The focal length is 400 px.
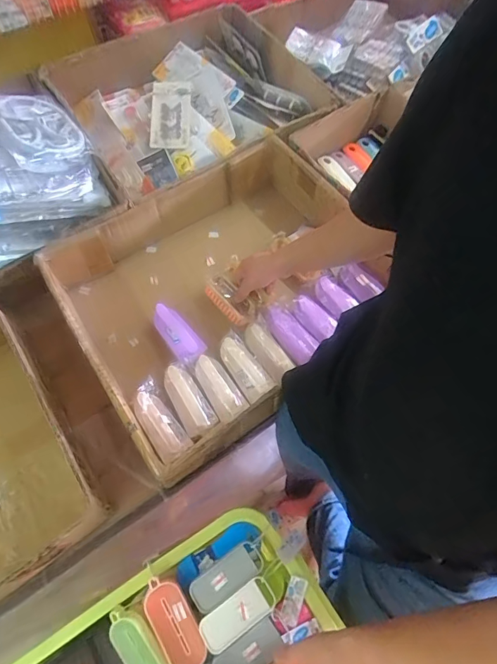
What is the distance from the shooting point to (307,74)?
1.057 metres

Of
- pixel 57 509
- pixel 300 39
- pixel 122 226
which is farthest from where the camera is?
pixel 300 39

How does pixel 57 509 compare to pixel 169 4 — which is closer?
pixel 57 509

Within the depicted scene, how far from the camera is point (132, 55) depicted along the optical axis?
101.4 cm

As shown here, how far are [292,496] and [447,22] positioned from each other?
139.2cm

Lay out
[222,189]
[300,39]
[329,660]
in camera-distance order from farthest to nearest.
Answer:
[300,39] > [222,189] > [329,660]

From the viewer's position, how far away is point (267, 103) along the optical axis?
99.7 centimetres

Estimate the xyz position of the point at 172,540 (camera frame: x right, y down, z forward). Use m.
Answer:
(-0.216, 0.594, 1.135)

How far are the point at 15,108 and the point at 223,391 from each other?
0.740m

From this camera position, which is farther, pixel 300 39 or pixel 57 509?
pixel 300 39

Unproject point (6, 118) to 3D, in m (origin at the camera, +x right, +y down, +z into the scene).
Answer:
(-0.499, -0.440, 0.808)

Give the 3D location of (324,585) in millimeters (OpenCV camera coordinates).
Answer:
(154, 516, 823)

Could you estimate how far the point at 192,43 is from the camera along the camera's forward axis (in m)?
1.086

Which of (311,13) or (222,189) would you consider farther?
(311,13)

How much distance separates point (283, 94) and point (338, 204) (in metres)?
0.386

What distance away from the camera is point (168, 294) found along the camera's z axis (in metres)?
1.054

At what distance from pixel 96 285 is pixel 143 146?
1.242 ft

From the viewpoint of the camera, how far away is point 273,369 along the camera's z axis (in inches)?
30.53

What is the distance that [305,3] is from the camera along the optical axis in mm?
1145

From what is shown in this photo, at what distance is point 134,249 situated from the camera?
0.904 metres

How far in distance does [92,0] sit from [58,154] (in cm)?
121.4

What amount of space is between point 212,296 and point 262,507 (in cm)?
82.6

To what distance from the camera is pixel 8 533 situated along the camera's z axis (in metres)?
0.663
